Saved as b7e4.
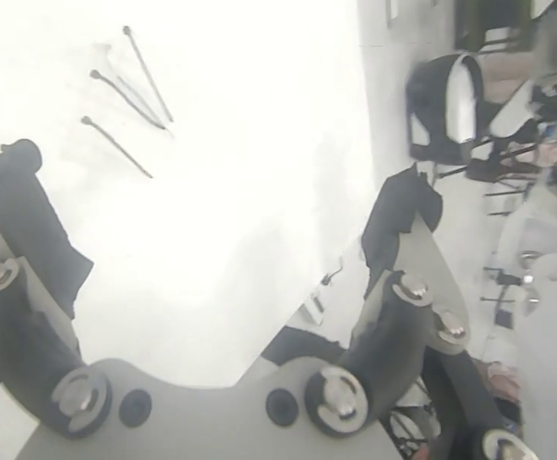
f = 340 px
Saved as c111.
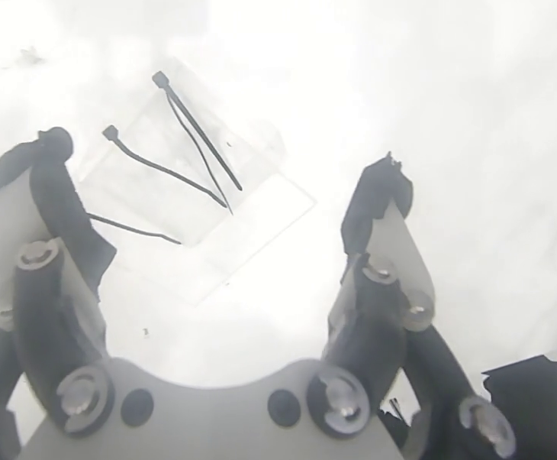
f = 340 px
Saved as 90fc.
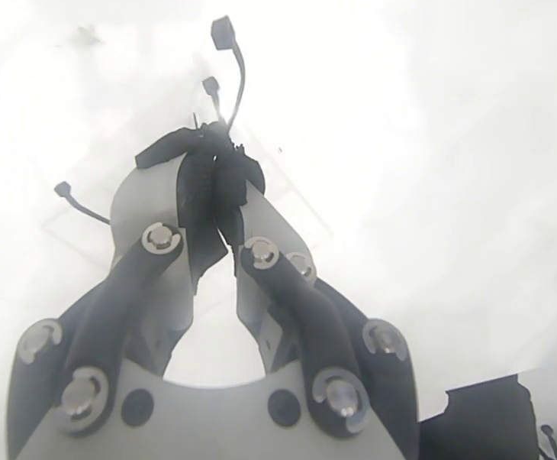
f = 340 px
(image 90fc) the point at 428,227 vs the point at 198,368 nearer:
the point at 428,227
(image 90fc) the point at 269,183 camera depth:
0.195 metres
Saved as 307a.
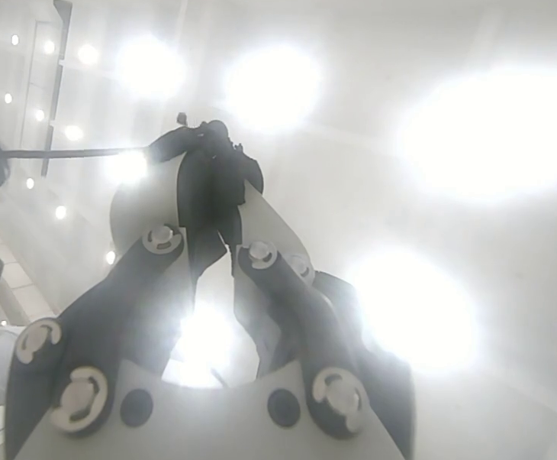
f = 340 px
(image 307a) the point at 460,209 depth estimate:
3.900 metres
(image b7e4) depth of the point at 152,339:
0.325 metres
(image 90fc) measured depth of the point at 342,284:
0.271 metres
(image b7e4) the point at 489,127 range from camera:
2.304 metres
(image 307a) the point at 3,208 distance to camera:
6.417 metres
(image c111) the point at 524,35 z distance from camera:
0.188 metres
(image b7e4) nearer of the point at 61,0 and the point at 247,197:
the point at 61,0
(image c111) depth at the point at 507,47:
0.189 metres
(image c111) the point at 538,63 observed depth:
0.200 metres
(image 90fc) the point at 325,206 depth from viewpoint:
0.218 metres
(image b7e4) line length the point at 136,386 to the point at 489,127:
2.684 metres
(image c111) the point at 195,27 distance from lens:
0.142 metres
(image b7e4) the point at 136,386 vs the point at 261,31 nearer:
the point at 136,386
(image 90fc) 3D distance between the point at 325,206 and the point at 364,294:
0.095 metres
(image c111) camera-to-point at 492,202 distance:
0.262 metres
